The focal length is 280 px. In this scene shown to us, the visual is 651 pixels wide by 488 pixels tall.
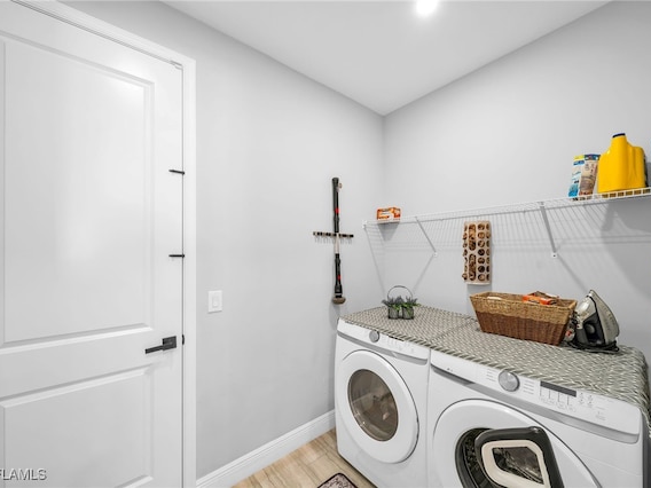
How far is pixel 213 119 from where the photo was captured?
1.61 m

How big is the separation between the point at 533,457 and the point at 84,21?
265 cm

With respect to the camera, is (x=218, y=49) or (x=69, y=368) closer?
(x=69, y=368)

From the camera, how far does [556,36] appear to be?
156 cm

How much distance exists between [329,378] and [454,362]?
3.95 ft

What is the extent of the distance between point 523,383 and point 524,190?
3.94 feet

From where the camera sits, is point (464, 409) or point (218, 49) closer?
point (464, 409)

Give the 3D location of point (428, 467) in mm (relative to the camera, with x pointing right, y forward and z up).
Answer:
(492, 1309, -1066)

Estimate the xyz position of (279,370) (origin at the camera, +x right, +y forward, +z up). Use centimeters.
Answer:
(-31, 188, -85)

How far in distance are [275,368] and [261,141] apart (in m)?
1.49

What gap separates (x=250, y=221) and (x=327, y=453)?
5.38ft

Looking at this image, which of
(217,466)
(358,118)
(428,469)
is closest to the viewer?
(428,469)

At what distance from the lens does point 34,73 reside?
1.15 meters

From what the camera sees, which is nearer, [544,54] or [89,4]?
[89,4]

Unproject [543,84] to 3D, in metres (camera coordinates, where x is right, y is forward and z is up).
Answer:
(1.31, 1.62, 0.96)

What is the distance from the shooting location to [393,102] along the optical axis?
236 centimetres

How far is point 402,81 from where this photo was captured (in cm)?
207

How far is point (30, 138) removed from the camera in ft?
3.73

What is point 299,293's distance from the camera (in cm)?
199

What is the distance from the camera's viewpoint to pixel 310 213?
2049 millimetres

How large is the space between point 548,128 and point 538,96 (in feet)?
0.71

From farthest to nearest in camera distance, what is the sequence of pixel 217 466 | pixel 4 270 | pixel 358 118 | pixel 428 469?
pixel 358 118
pixel 217 466
pixel 428 469
pixel 4 270

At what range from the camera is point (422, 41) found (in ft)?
5.49
